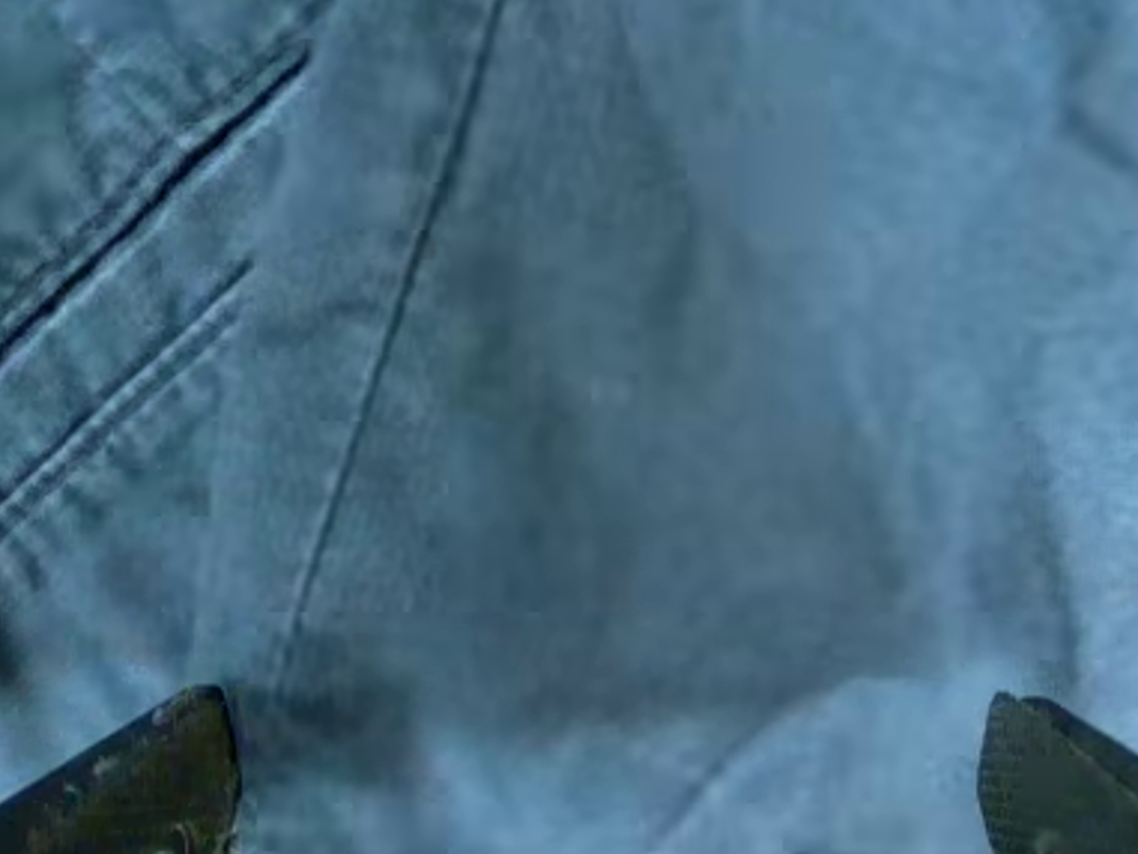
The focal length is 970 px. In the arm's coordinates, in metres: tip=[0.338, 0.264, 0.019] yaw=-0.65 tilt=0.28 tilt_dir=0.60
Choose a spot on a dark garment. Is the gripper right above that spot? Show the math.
Dark garment: pixel (622, 315)
Going straight down, the gripper lands at: (613, 647)
Gap right in the image ≈ 0.000 m
Gap up in the image ≈ 0.040 m
Image right, in the arm's axes = (cos(yaw), sin(yaw)) = (cos(-0.65), sin(-0.65)) = (0.796, -0.605)
Image up, in the arm's axes = (-sin(yaw), cos(yaw)) = (0.605, 0.796)
Move = gap right * image right + gap up * image up = 0.000 * (0.796, -0.605) + 0.040 * (0.605, 0.796) = (0.024, 0.032) m
Goal = tip + move = (0.338, 0.264) + (0.024, 0.032) = (0.362, 0.296) m
Length of the move = sqrt(0.024^2 + 0.032^2) = 0.040 m
Lined up (within 0.02 m)? 0.040 >= 0.02, so no
